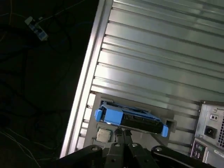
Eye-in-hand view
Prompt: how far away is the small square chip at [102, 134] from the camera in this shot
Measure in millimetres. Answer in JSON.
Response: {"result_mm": 347}

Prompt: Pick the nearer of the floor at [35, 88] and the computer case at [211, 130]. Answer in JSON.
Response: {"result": "computer case"}

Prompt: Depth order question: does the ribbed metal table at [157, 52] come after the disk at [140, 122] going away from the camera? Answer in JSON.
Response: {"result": true}

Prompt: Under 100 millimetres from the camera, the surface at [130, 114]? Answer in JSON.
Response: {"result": false}

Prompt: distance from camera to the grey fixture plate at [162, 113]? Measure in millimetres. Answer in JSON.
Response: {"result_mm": 368}

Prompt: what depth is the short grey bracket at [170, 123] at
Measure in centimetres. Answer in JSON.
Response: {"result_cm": 34.1}

